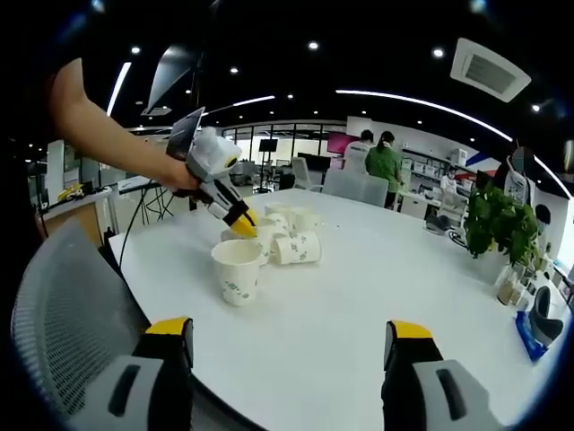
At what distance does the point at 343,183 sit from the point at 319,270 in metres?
0.986

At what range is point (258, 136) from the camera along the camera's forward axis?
5.203 m

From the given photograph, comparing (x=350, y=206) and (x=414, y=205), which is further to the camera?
(x=414, y=205)

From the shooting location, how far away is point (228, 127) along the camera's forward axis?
208.97 inches

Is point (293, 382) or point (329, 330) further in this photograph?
point (329, 330)

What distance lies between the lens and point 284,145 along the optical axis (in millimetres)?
5198

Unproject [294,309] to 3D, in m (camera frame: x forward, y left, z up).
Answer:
(0.273, -0.011, -0.119)

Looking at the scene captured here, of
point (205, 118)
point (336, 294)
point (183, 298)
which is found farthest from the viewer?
point (205, 118)

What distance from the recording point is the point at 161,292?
26.0 cm

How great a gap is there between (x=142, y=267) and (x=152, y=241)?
128 millimetres

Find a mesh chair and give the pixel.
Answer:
[67,305]

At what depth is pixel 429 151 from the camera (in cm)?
370.1

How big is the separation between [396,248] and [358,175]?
794 millimetres

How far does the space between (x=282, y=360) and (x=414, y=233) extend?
768 mm

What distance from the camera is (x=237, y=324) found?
23.2 cm

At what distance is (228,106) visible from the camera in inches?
162.48

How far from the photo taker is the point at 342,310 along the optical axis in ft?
0.906

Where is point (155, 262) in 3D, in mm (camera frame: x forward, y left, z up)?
(336, 288, -67)
